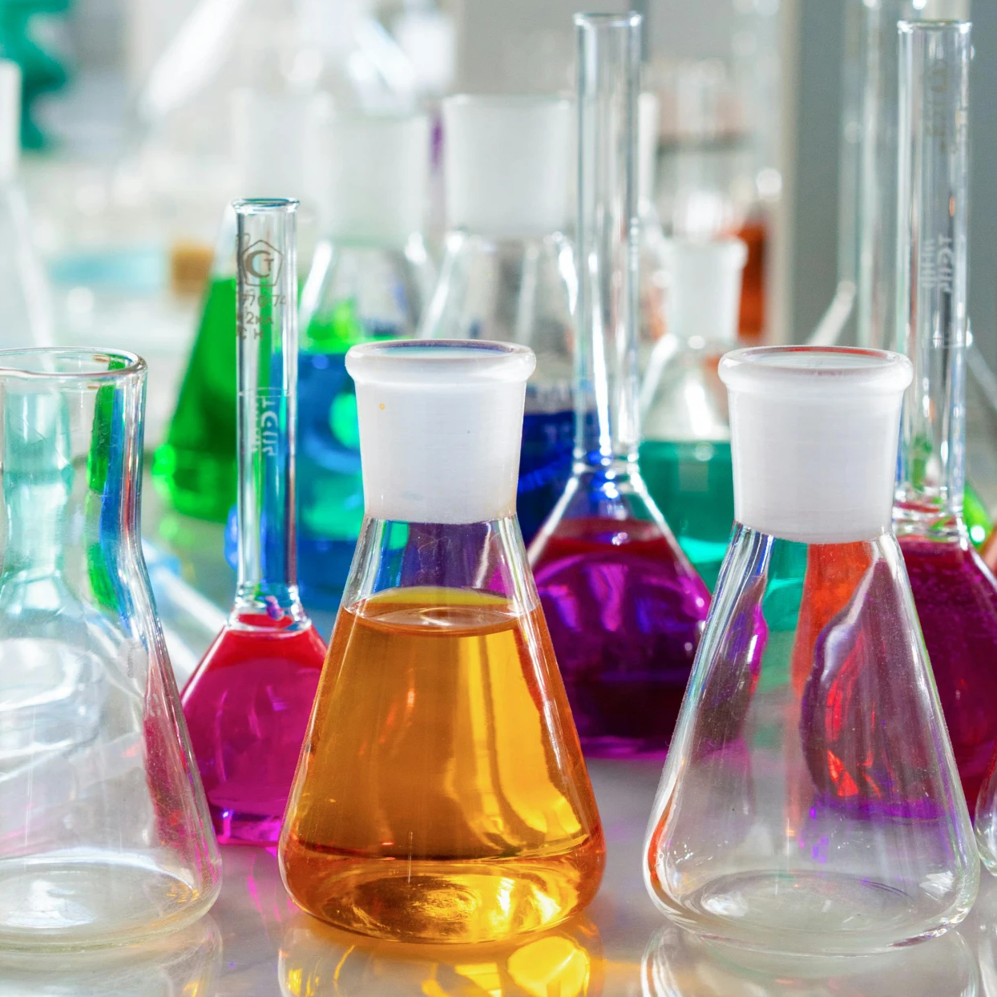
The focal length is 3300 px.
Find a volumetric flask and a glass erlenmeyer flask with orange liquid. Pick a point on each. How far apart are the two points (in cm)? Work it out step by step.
Volumetric flask: pixel (267, 593), depth ≈ 75.2 cm
Glass erlenmeyer flask with orange liquid: pixel (442, 680), depth ≈ 69.1 cm
Offset across the image ≈ 4.0 cm
Depth offset = 75.2 - 69.1 = 6.1 cm
Straight-line distance = √(offset across the image² + depth offset²) = √(4.0² + 6.1²) = 7.3 cm
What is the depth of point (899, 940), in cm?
68.1
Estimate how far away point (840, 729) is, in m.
0.69
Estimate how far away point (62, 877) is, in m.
0.71
